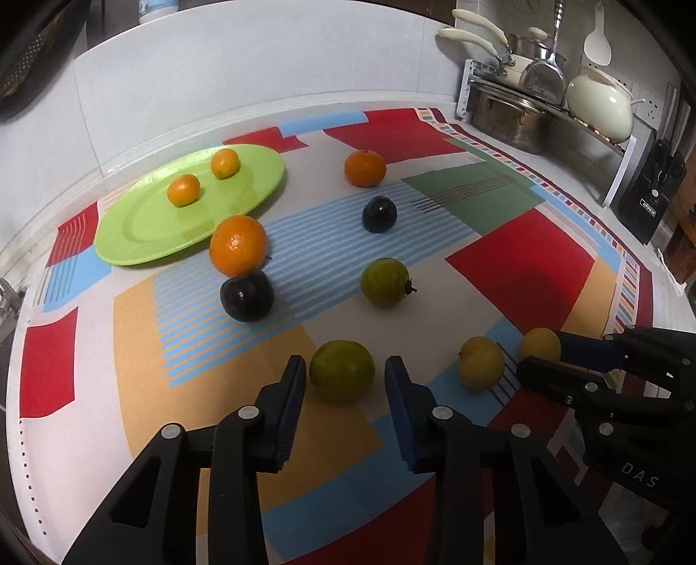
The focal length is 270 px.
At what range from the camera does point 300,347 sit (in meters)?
0.140

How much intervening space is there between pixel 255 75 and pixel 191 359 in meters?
0.381

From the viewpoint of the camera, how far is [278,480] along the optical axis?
0.096 metres

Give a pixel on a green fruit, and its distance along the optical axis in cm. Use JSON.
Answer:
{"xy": [341, 369], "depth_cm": 10.9}

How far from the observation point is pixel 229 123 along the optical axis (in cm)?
30.0

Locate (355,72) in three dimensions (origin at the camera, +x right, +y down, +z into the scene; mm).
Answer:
(18, -381, 341)

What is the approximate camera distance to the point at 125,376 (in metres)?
0.120

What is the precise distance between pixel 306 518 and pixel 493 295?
17.4cm

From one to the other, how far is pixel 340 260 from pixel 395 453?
0.125m

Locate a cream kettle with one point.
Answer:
[600,104]

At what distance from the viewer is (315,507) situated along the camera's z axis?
89mm

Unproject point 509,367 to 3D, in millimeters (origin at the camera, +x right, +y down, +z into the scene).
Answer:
(97, 43, 132)

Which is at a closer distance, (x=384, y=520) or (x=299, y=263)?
(x=384, y=520)

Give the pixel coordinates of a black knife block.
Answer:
(650, 200)

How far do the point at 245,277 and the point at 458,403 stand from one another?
0.131m

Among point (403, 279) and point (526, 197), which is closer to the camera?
point (403, 279)

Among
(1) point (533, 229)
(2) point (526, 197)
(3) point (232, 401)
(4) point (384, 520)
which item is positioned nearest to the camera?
(4) point (384, 520)

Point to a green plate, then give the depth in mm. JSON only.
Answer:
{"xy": [148, 221], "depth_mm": 210}

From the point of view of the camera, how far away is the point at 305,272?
0.174 metres

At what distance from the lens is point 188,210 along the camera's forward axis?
218 millimetres

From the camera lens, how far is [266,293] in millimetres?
141
